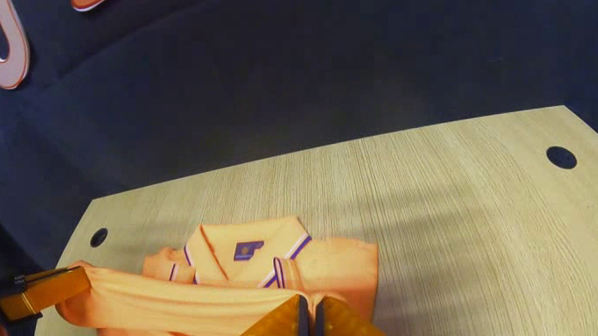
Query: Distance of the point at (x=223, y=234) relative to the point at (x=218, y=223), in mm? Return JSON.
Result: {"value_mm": 40}
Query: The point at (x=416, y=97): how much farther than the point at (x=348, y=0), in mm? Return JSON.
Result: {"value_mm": 114}
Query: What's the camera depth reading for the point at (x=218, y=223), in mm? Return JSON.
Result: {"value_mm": 380}
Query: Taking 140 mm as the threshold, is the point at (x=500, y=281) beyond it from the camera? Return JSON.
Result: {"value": true}
